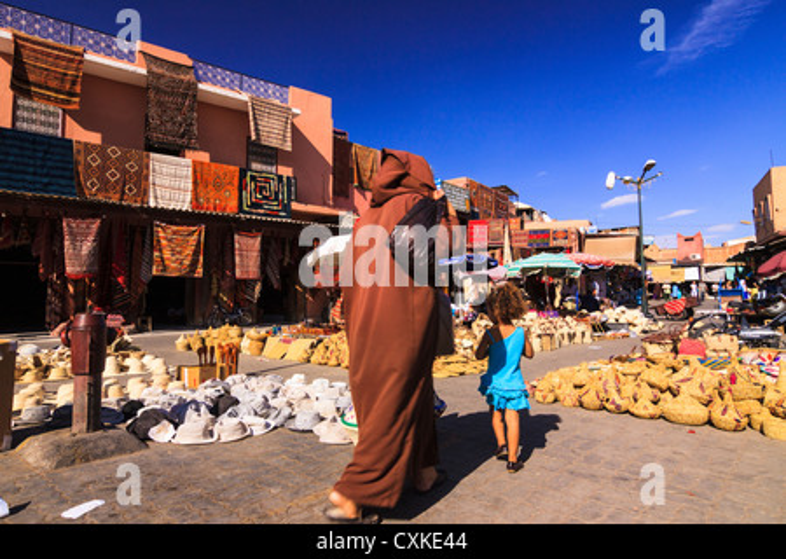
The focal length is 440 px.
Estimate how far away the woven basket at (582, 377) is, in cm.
553.5
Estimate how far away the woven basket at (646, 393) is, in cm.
493.8
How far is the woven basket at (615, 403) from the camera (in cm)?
487.1
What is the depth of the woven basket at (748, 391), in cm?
460.2
